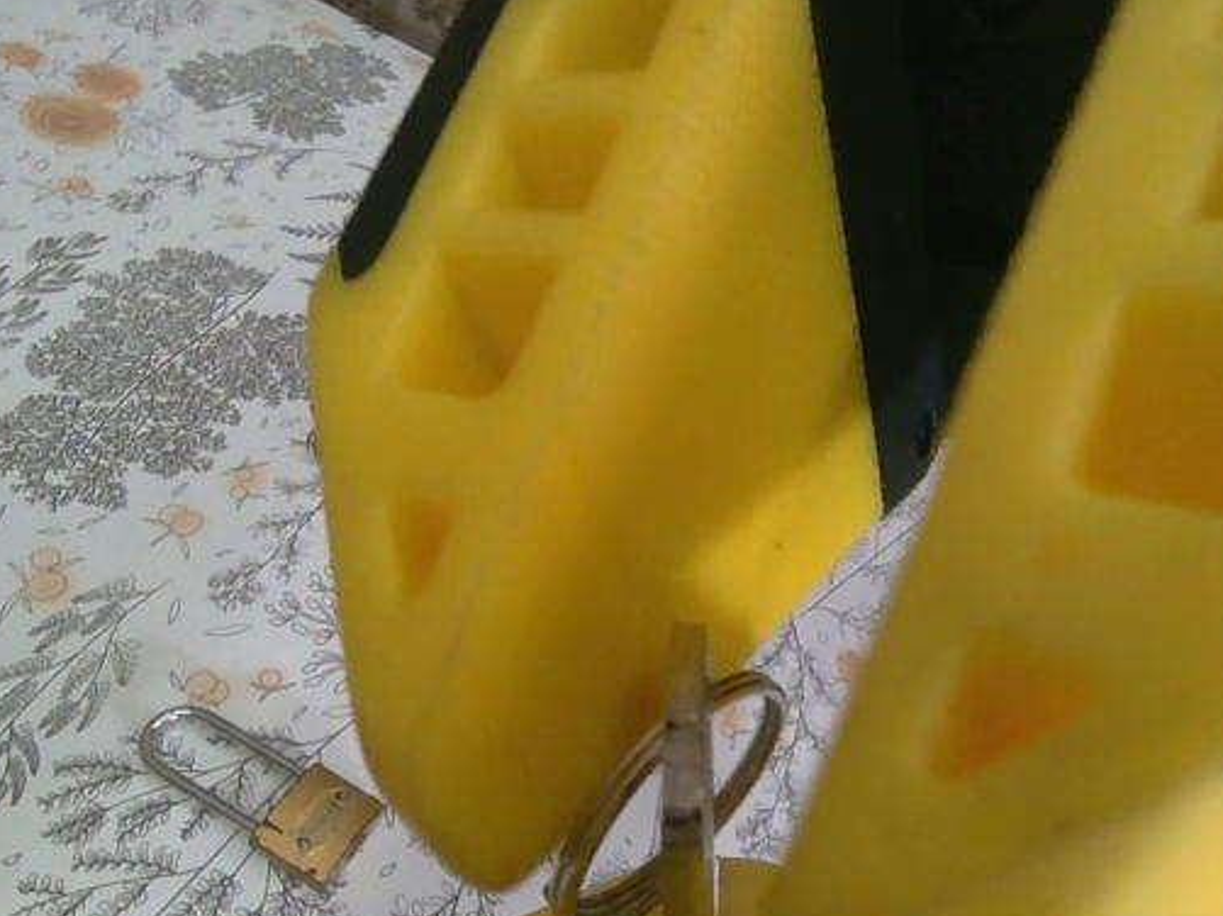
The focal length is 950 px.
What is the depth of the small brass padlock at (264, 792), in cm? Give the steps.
Real span ≈ 7.4 cm
Edges: (152, 720), (355, 850)
Span in the image = √((355 − 152)² + (850 − 720)²) = 241 px
Depth = focal length × real span / span in the image = 950 × 7.4 / 241 = 29.2 cm
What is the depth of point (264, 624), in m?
0.322
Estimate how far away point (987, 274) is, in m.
0.101
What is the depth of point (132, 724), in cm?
28.7
